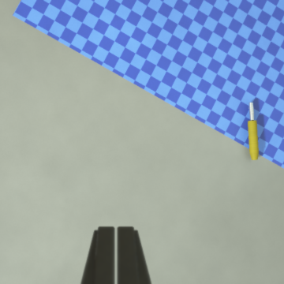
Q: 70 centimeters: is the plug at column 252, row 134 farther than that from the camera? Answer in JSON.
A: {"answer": false}
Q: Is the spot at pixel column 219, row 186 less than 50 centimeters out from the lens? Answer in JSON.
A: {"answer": true}
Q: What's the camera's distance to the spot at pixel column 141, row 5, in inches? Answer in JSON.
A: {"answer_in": 13.0}
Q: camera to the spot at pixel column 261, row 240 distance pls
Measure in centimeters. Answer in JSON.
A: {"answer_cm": 35.7}
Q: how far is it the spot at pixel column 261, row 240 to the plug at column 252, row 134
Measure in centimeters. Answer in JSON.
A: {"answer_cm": 10.6}
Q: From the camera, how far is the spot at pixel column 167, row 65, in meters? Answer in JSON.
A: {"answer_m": 0.335}
